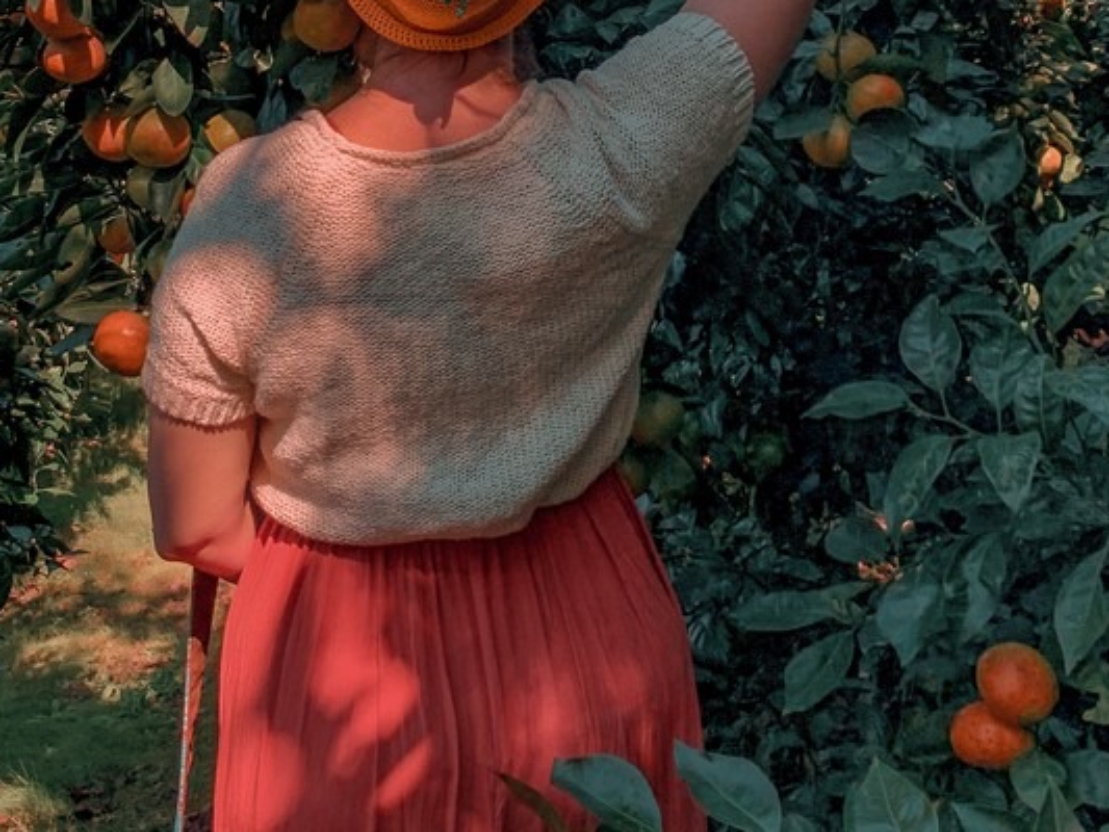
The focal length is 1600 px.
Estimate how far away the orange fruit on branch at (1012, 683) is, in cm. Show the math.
Edge pixels: (1018, 642), (1018, 725)
True size: about 7.1 cm
Size in pixels = 725 - 642 = 83 px
Depth = focal length * true size / size in pixels = 1600 * 7.1 / 83 = 136.9 cm
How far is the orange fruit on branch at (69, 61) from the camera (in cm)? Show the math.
Edge pixels: (40, 58), (107, 58)
True size: about 7.2 cm
Size in pixels = 107 - 40 = 67 px
Depth = focal length * true size / size in pixels = 1600 * 7.2 / 67 = 171.9 cm
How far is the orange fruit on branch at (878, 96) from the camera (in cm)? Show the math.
Edge pixels: (845, 107), (903, 90)
True size: about 6.6 cm
Size in pixels = sqrt((903 - 845)^2 + (107 - 90)^2) = 60 px
Depth = focal length * true size / size in pixels = 1600 * 6.6 / 60 = 176.0 cm
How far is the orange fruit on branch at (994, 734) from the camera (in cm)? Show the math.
Edge pixels: (953, 715), (1021, 757)
True size: about 6.9 cm
Size in pixels = sqrt((1021 - 953)^2 + (757 - 715)^2) = 80 px
Depth = focal length * true size / size in pixels = 1600 * 6.9 / 80 = 138.0 cm
